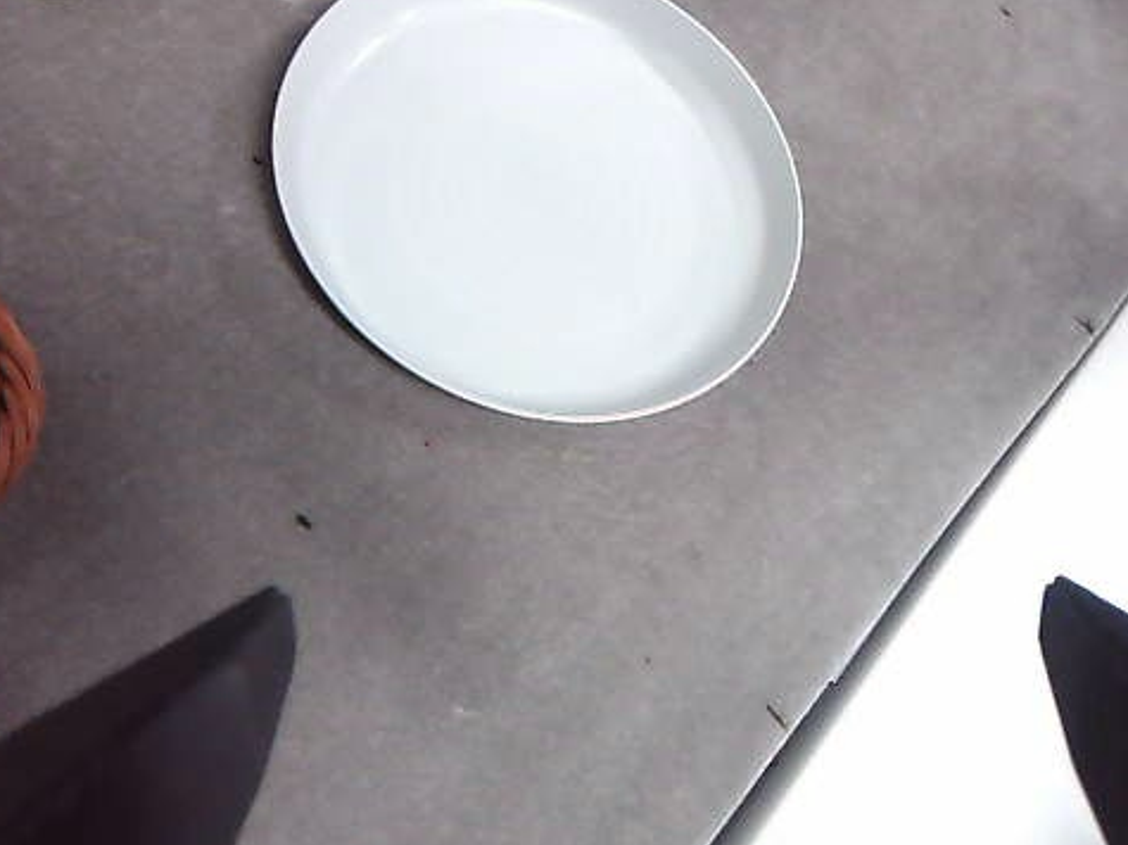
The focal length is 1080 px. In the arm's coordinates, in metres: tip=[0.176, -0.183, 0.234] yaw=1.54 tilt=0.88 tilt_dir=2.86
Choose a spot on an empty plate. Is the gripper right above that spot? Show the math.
Empty plate: pixel (537, 176)
Where the gripper would land: (458, 800)
Gap right in the image ≈ 0.008 m
Gap up in the image ≈ 0.206 m
Image right, in the arm's axes = (cos(yaw), sin(yaw)) = (cos(1.54), sin(1.54)) = (0.031, 1.000)
Image up, in the arm's axes = (-sin(yaw), cos(yaw)) = (-1.000, 0.031)
Move = gap right × image right + gap up × image up = 0.008 × (0.031, 1.000) + 0.206 × (-1.000, 0.031) = (-0.206, 0.014) m
Target = tip + move = (0.176, -0.183) + (-0.206, 0.014) = (-0.030, -0.169) m
Length of the move = √((-0.206)² + 0.014²) = 0.206 m
Lined up (within 0.02 m)? 0.206 ≥ 0.02, so no
